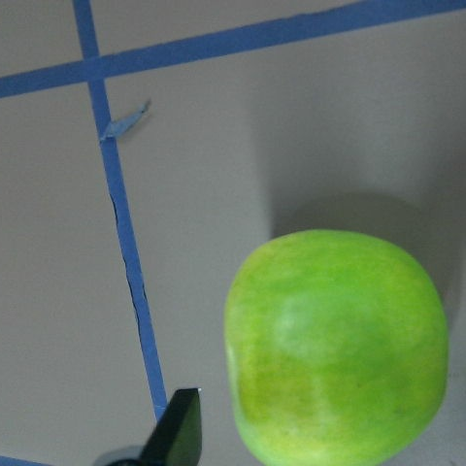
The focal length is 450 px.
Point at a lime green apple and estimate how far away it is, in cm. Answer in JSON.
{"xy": [337, 332], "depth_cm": 12.6}
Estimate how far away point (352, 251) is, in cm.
14.0
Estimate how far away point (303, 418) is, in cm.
12.6
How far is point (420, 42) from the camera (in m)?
0.166
